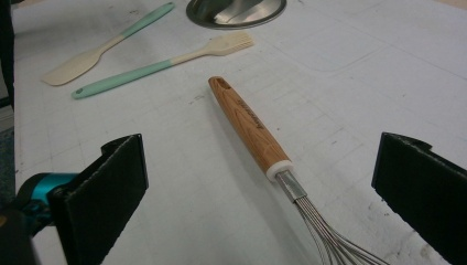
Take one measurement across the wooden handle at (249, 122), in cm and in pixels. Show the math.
True size ≈ 1.9 cm
Edges: (236, 132), (257, 117)
Size in pixels = √((257 - 236)² + (132 - 117)²) = 26 px
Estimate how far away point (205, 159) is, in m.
0.186
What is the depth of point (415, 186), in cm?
7.7
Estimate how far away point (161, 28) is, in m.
0.327
